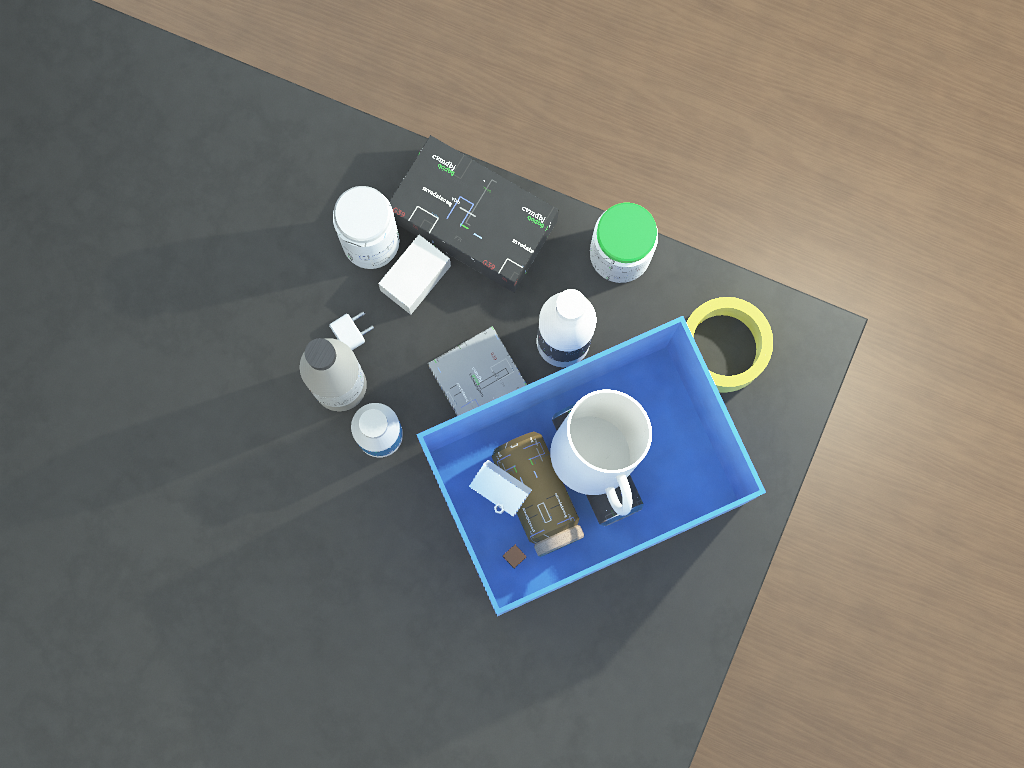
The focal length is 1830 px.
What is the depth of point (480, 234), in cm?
201.0
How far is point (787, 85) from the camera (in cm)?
289.5
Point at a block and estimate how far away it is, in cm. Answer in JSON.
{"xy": [500, 487], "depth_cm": 195.0}
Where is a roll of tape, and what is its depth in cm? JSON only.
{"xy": [752, 323], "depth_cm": 203.0}
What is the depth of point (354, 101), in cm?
288.6
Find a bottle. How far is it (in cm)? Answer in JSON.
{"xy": [333, 374], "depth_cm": 187.1}
